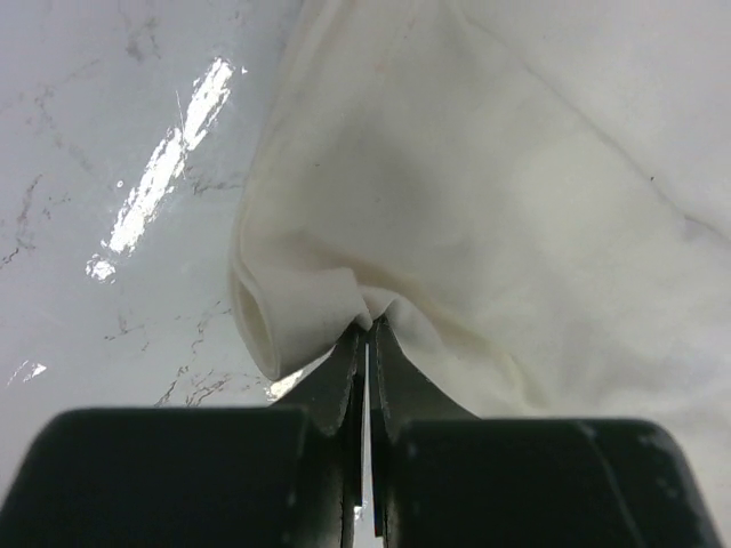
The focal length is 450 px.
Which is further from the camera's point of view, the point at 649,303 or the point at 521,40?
the point at 649,303

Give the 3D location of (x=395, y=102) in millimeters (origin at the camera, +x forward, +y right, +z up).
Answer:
(139, 7, 54)

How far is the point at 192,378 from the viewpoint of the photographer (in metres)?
0.16

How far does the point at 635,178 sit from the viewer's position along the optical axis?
0.16m

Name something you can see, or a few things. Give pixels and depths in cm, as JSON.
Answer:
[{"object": "cream t-shirt", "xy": [514, 206], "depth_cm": 15.5}]

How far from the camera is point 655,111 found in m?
0.15

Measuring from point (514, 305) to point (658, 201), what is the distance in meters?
0.07

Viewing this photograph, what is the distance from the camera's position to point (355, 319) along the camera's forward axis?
141mm

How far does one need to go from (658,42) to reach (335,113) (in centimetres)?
11.0

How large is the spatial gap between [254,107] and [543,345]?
0.14 meters

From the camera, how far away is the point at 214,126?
0.13 m

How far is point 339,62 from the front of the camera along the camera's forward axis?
13.1cm

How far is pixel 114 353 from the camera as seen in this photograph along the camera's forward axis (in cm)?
14.8

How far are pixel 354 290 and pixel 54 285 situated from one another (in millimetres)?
94

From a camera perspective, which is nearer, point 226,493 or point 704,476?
point 226,493

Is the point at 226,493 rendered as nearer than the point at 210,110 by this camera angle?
Yes

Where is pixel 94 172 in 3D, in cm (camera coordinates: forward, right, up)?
(12.9, -8.1, 3.0)

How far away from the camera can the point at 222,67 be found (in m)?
0.13
